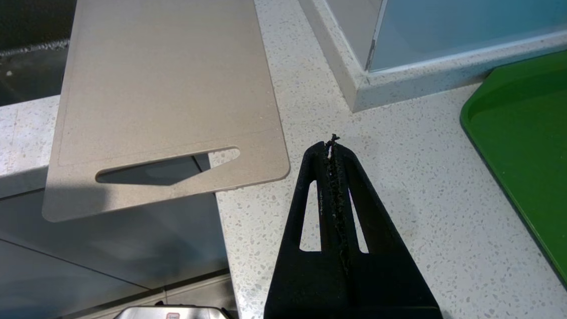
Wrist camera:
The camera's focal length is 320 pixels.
does the surface at (246,36) sit further than 100 cm away from the lens
no
How far back is the surface at (219,11) relative to the surface at (344,116), as seen by the camera? Use cm. A rough figure will do. Answer in a sentence.
Relative to the camera, the surface at (219,11) is deeper than the surface at (344,116) by 10 cm.
Tell me if the surface at (14,248) is farther away than the surface at (250,274).
yes
Looking at this photo, what's the depth of the surface at (243,155)? Use cm. A rough figure will do. Answer in a sentence.
The surface at (243,155) lies at roughly 40 cm from the camera.
